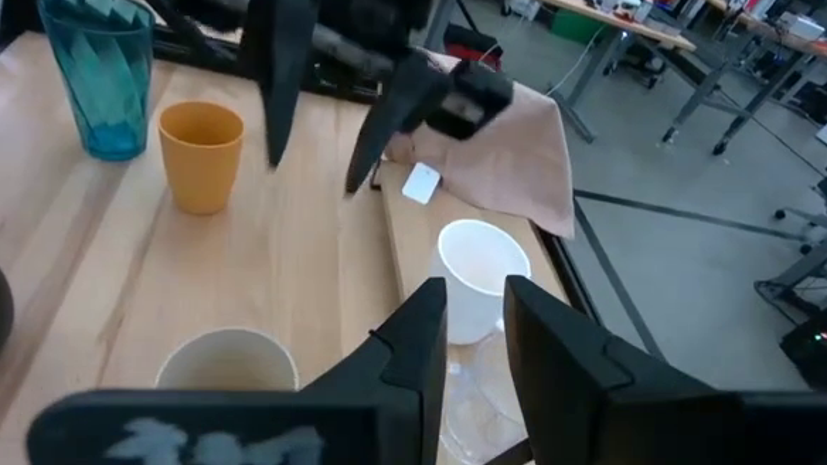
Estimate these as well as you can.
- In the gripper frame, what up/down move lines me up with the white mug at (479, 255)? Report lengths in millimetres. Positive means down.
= 115
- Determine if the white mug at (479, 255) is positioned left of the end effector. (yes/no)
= No.
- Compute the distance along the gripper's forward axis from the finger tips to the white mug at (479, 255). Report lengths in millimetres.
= 262
